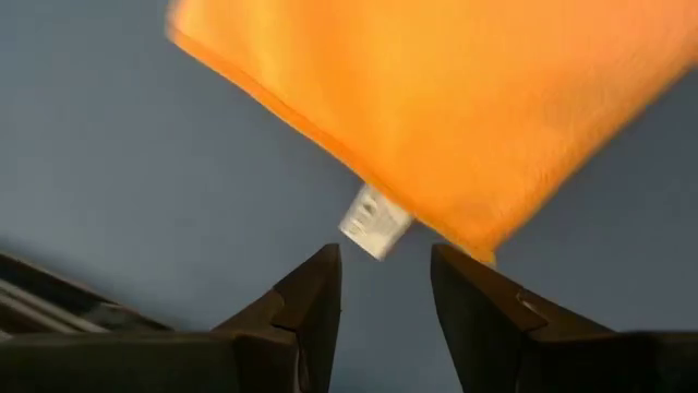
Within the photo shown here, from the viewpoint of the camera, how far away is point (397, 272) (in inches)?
6.21

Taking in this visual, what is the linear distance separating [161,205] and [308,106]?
0.126 metres

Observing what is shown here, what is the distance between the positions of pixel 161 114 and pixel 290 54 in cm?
9.9

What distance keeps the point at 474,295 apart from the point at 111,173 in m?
0.209

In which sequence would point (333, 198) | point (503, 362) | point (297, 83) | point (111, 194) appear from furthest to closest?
point (111, 194) → point (333, 198) → point (297, 83) → point (503, 362)

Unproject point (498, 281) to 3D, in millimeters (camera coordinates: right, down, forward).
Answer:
(33, 18, 78)

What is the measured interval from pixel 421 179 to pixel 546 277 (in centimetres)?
6.4

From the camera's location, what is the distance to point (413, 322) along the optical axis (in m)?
0.164

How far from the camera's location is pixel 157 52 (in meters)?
0.164

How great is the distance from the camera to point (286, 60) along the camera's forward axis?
111 mm

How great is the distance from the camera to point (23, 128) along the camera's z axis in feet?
0.696

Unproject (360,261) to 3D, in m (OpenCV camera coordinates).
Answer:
(0.004, 0.028, 0.162)

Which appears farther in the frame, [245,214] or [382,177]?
[245,214]

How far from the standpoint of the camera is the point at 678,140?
4.10 inches

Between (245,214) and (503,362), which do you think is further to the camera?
(245,214)

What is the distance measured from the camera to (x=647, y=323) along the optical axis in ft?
0.411

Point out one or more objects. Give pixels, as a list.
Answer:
- small white tag [374,222]

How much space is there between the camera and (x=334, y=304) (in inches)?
3.54
